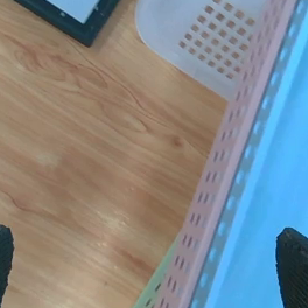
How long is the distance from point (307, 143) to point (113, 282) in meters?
0.21

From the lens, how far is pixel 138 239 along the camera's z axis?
0.44m

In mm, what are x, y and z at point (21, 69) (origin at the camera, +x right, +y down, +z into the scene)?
(-113, -72, 434)

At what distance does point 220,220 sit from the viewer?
10.87 inches

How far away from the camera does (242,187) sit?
262 millimetres

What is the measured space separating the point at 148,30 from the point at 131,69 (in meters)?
0.04

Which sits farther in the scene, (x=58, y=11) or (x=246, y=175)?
(x=58, y=11)

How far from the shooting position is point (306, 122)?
1.111 ft

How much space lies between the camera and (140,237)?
0.44 metres

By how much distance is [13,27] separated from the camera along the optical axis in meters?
0.44

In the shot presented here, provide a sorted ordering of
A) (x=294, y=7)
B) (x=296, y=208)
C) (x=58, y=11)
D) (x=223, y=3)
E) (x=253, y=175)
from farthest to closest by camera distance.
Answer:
(x=58, y=11)
(x=223, y=3)
(x=296, y=208)
(x=294, y=7)
(x=253, y=175)

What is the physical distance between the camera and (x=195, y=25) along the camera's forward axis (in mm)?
422

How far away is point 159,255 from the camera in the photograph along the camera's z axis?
1.458 feet

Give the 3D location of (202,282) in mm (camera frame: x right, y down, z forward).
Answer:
(26, 69, 264)

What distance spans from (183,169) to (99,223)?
90mm

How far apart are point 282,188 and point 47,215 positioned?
0.20 m

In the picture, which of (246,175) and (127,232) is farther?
(127,232)

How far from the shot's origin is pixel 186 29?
1.420 feet

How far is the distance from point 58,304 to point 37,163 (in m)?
0.12

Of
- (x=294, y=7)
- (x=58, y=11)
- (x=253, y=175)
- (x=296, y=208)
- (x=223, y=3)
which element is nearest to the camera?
(x=253, y=175)

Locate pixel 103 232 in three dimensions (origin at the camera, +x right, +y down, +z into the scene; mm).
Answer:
(-44, 69, 436)

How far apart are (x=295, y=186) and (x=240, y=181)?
8.2cm
